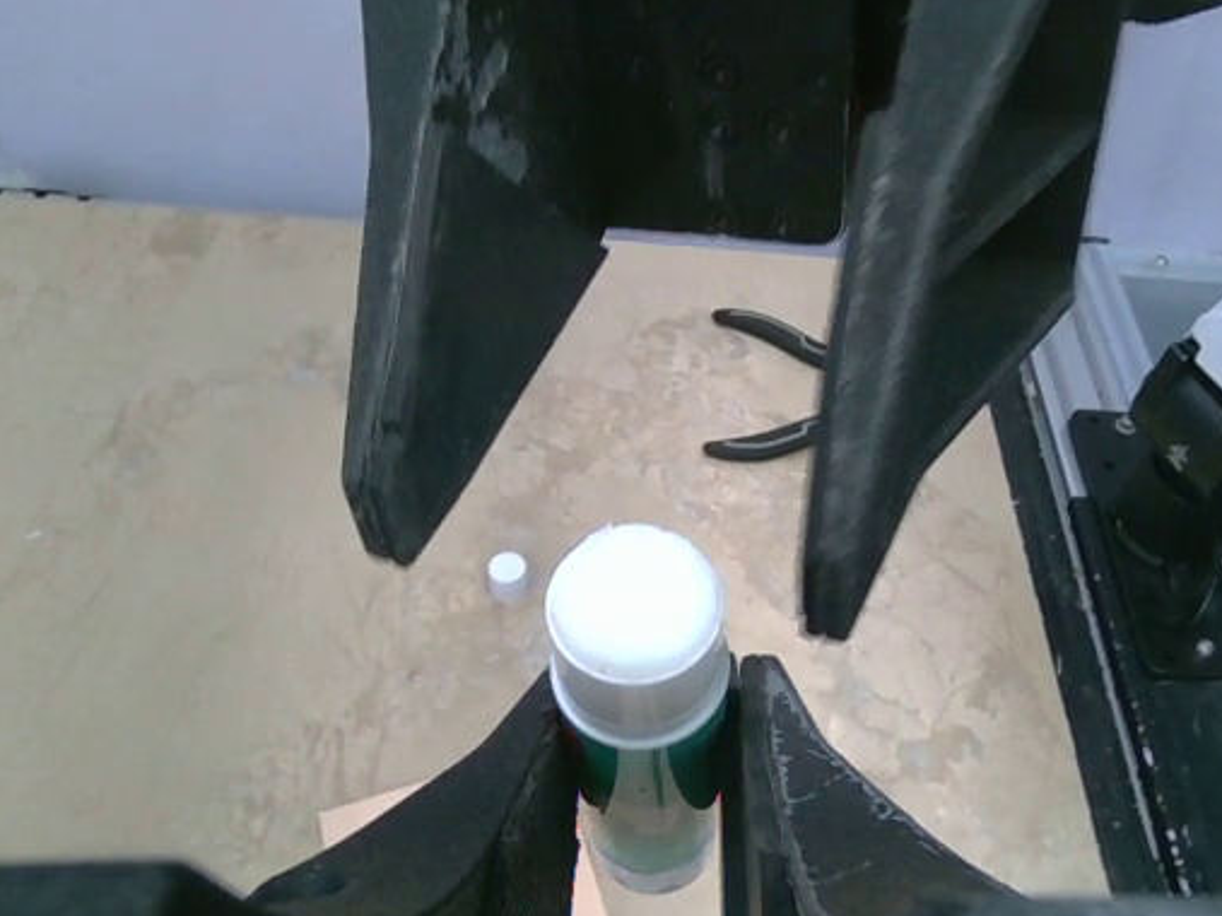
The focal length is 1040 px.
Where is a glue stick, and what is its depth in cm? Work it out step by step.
Pixel: (637, 594)
Edges: (563, 715), (724, 702)
Size in pixels = sqrt((724 - 563)^2 + (715 - 702)^2) = 162 px
Actual size ≈ 1.7 cm
Depth = focal length * actual size / size in pixels = 1040 * 1.7 / 162 = 10.9 cm
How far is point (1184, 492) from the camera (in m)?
0.58
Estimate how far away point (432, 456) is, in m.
0.12
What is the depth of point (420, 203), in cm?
11.3
